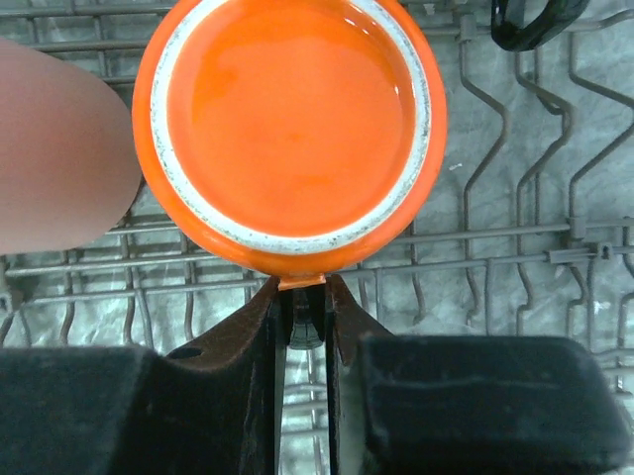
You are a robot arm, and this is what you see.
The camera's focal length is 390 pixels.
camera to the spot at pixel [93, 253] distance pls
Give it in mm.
194mm
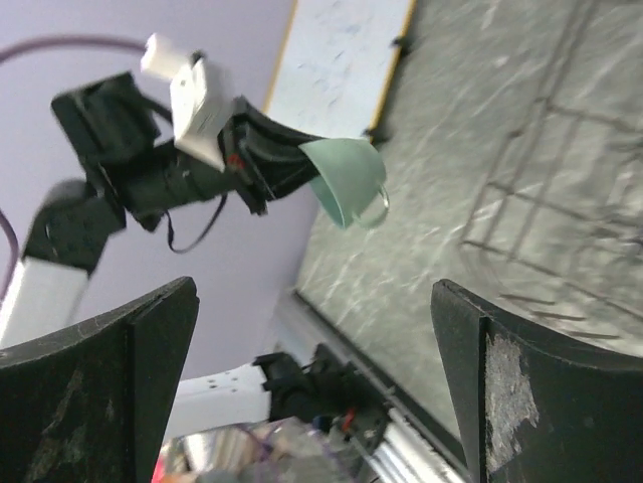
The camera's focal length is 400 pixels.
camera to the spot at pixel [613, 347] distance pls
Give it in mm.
333mm
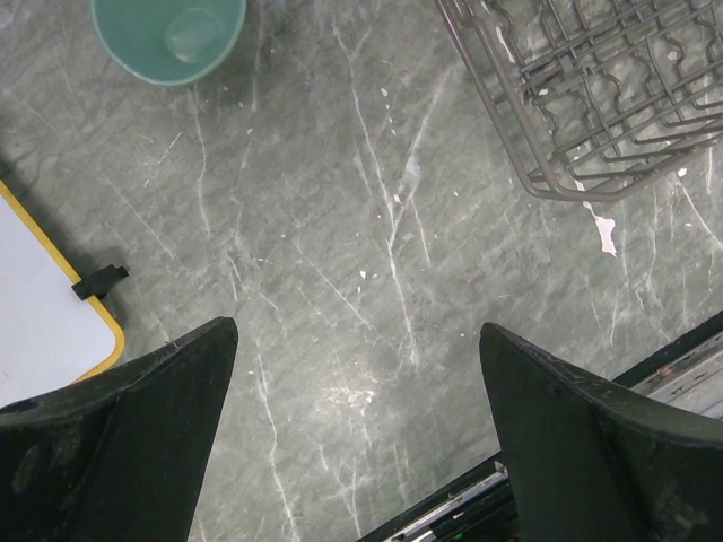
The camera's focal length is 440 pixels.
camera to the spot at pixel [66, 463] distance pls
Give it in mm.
66mm
